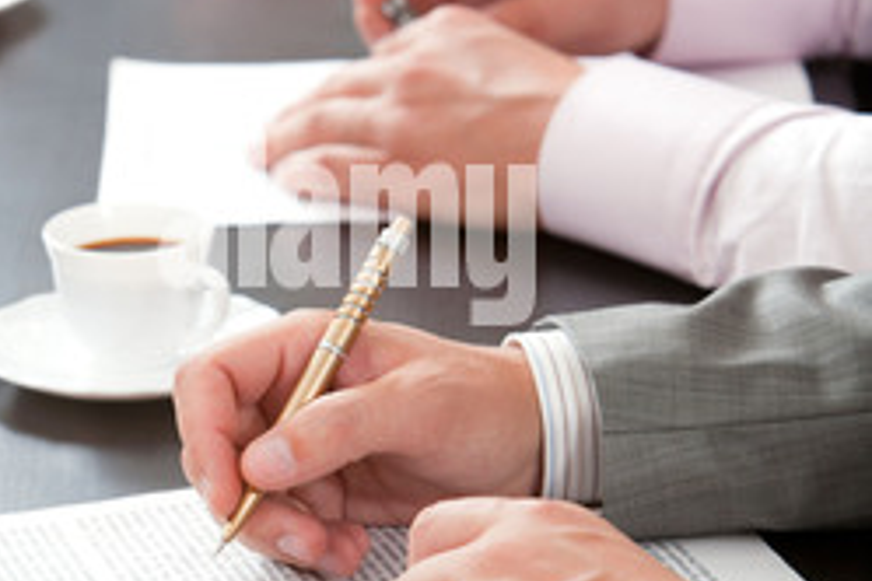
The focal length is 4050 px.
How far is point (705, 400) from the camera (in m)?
1.460
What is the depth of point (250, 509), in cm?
141.0
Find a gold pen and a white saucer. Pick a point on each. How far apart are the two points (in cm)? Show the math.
Gold pen: pixel (334, 344), depth: about 143.5 cm
White saucer: pixel (68, 362), depth: about 153.5 cm
Gap in the image plane: about 10.1 cm
Depth gap = 153.5 - 143.5 = 10.0 cm
Distance = sqrt(gap in the image plane^2 + depth gap^2) = sqrt(10.1^2 + 10.0^2) = 14.2 cm
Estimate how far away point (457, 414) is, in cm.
143.1
